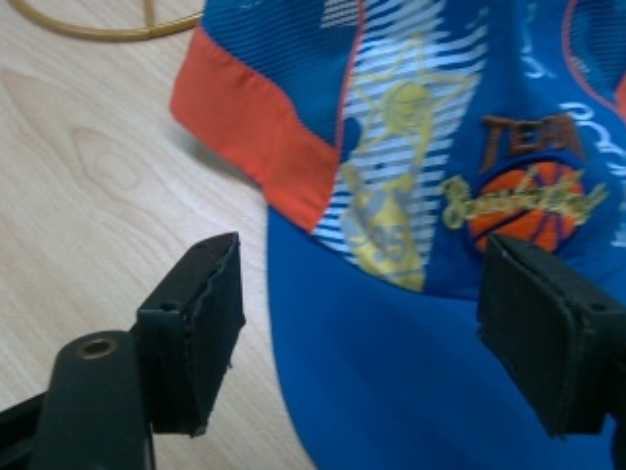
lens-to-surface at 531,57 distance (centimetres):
13.4
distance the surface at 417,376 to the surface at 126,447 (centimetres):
10.1
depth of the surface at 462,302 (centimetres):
12.7
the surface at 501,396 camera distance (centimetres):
12.5
